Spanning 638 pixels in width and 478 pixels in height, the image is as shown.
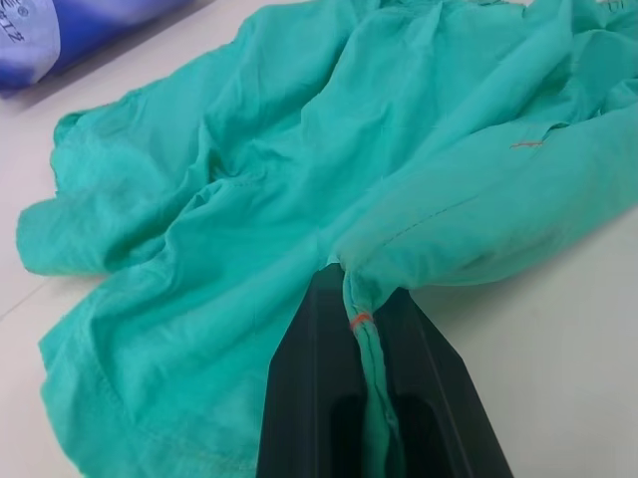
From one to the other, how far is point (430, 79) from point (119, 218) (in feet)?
0.566

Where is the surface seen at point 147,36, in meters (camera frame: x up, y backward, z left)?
(0.216, -0.408, 0.181)

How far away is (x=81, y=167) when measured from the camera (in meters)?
0.232

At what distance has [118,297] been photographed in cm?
14.7

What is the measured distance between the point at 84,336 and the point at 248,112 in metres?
0.147

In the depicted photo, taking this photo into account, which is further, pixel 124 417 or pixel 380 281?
pixel 124 417

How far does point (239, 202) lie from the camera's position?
18.2 centimetres

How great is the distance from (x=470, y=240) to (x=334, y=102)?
0.501ft

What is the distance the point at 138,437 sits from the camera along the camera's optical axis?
119 millimetres

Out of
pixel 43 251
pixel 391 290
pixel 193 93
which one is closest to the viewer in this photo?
pixel 391 290

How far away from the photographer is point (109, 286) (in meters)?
0.160

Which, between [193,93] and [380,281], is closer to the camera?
[380,281]

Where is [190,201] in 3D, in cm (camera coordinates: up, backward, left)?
(1.9, -18.6, 6.1)

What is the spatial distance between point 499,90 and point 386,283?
5.88 inches

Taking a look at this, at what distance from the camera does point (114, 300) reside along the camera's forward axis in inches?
5.76

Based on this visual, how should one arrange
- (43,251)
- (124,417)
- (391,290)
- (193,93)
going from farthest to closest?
(193,93) > (43,251) > (124,417) > (391,290)

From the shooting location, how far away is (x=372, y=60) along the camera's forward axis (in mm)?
228

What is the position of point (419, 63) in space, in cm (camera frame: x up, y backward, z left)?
(9.7, -21.3, -5.4)

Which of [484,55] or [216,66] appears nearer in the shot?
[484,55]

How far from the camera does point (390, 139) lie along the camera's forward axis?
18.9 cm

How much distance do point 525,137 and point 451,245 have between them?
0.076 metres

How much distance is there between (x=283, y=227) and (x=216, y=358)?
0.231ft

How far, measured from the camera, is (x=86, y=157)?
0.234 meters
